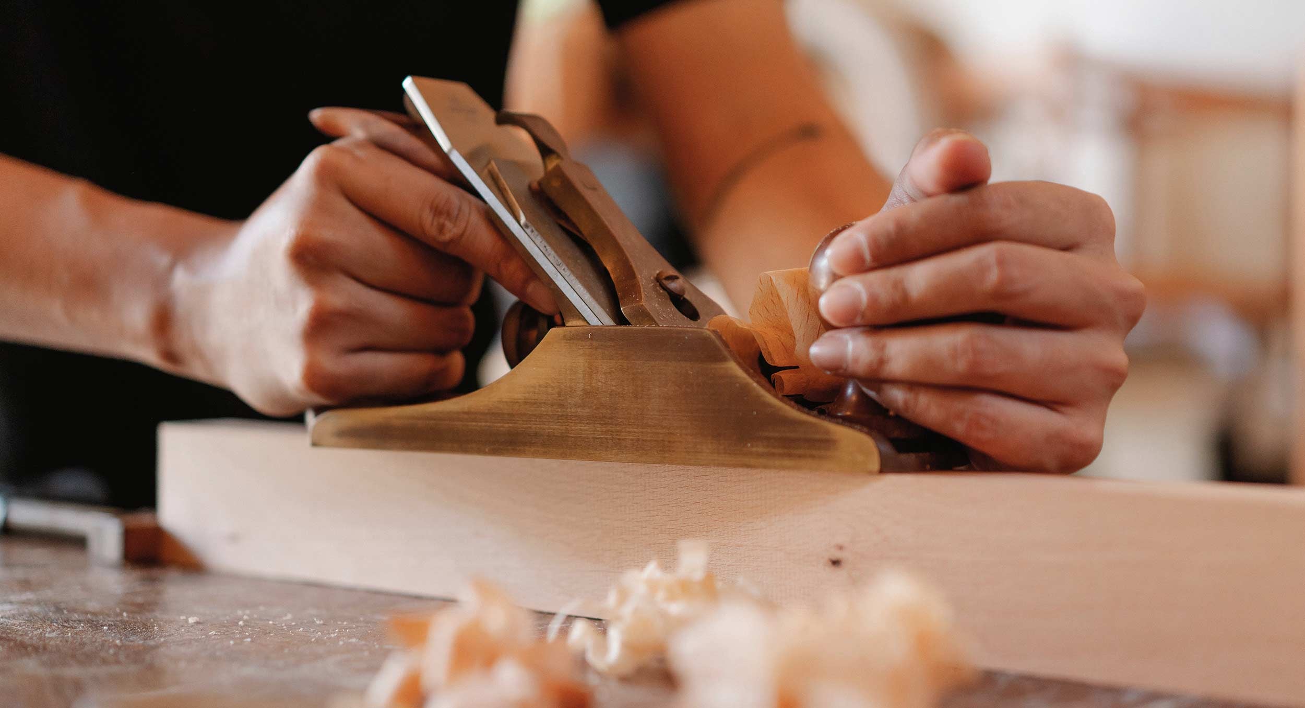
**Question:** Depth to the spot at 858,377, please. Answer in mm.
**Answer:** 378 millimetres

**Question:** In this picture, how far from the camera is the spot at 292,295 (mm)?
**Answer:** 459 millimetres

**Question:** More than 800 millimetres between the camera and the hand plane? Reply YES or NO.
**Answer:** NO

